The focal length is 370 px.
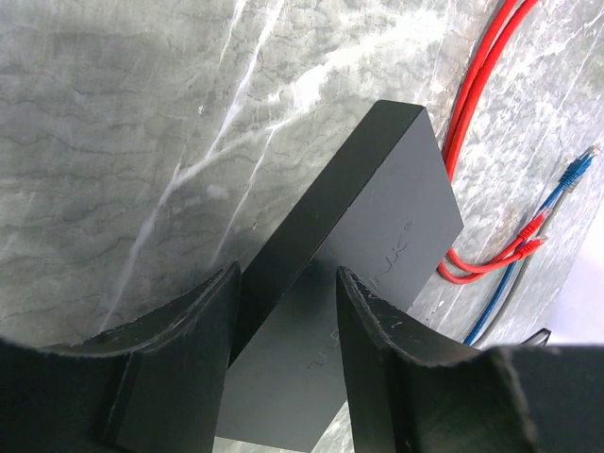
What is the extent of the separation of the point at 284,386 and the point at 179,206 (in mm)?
89

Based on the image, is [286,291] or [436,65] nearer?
[286,291]

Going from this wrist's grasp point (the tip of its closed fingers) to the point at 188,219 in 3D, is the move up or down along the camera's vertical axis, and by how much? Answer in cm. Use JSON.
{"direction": "up", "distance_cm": 2.1}

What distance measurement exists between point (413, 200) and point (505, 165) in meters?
0.171

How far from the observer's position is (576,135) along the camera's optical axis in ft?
1.300

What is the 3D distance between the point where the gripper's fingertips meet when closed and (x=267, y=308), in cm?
1.7

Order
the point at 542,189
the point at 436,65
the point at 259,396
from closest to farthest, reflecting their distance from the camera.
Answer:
the point at 259,396
the point at 436,65
the point at 542,189

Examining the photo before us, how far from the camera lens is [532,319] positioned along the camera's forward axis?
0.598 metres

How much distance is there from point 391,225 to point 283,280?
0.059 metres

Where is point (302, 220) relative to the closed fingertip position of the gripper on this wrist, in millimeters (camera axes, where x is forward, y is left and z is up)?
(6, -7, 21)

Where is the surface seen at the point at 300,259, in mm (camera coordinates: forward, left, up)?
(144, 0, -12)

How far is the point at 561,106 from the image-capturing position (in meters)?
0.335

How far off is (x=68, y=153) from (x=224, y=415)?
4.20 inches

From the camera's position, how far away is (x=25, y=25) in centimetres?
8.6

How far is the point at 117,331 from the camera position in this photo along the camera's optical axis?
0.081m

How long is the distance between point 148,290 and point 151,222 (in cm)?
2.6

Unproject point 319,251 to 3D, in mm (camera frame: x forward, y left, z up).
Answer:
(144, -7, -9)

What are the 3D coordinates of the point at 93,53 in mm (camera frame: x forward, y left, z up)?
(96, 54, 46)

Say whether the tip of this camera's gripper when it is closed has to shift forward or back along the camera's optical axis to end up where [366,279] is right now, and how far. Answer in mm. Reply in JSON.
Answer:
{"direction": "forward", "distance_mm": 22}

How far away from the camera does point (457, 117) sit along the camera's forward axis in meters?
0.214

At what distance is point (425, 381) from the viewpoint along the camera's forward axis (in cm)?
4.6

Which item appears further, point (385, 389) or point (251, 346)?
point (251, 346)

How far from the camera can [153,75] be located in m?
0.107

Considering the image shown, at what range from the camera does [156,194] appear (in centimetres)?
12.1

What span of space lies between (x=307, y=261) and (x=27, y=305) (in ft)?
0.296

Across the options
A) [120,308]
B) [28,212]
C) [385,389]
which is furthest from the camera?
[120,308]
